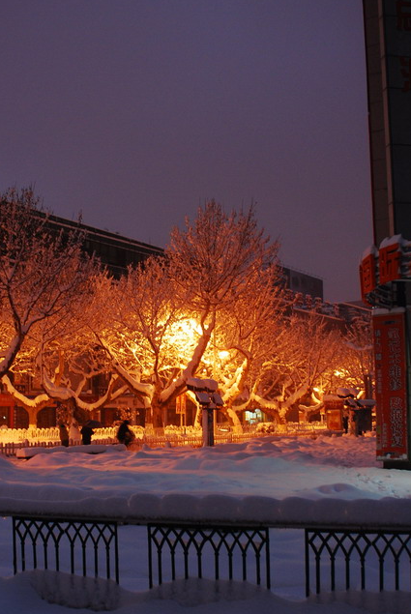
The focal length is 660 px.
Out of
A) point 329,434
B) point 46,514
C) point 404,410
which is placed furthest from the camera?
point 329,434

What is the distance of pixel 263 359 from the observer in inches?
1838

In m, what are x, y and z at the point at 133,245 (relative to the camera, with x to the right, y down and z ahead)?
(-8.65, -7.41, 79.71)

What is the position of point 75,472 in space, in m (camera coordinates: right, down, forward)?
(-3.77, 4.81, 18.69)

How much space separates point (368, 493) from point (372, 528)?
911 centimetres

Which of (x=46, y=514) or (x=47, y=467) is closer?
(x=46, y=514)

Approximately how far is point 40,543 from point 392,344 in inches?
551

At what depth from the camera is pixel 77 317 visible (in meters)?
36.1

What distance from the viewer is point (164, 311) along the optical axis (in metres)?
36.8

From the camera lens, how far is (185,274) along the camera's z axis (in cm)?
3444

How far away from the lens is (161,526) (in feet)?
19.2

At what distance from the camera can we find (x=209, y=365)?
43.4 metres

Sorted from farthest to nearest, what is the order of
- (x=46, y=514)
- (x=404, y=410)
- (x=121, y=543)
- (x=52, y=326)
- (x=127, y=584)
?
(x=52, y=326) → (x=404, y=410) → (x=121, y=543) → (x=127, y=584) → (x=46, y=514)

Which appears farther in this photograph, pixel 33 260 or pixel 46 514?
pixel 33 260

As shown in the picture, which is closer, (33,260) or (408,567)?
(408,567)

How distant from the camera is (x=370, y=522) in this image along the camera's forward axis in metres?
5.38

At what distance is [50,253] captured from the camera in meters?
30.8

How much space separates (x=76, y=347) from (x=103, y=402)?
614 cm

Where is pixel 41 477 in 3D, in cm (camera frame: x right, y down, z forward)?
(-445, 460, 1733)

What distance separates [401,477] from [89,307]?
77.2 feet

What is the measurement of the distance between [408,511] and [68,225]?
6834 centimetres

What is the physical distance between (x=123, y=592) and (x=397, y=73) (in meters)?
19.5

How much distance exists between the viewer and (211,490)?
46.8 ft
